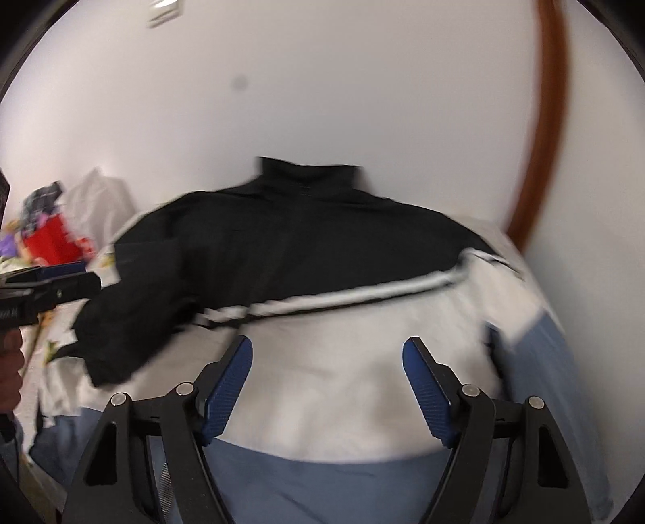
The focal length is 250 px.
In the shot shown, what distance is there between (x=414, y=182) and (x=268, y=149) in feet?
1.059

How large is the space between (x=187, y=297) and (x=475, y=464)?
305 millimetres

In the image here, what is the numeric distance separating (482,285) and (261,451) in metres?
0.351

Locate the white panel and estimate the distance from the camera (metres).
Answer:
(343, 387), 0.216 metres

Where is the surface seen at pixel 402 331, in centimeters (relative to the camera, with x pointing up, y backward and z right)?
(-6.3, -27.1, 9.0)

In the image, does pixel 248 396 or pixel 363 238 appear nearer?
pixel 248 396

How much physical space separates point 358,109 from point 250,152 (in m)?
0.247

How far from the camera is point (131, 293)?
232 millimetres

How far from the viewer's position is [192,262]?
1.175ft

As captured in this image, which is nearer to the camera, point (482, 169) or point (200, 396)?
point (200, 396)

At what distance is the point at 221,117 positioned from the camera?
433mm

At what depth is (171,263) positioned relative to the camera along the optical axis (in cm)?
26.6

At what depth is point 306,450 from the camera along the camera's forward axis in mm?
169

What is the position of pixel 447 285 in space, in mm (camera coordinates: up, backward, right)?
(-13, -321, 175)

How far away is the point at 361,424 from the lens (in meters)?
0.188

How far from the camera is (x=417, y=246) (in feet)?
1.247

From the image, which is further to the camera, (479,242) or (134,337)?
(479,242)

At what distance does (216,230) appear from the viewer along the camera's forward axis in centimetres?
41.7
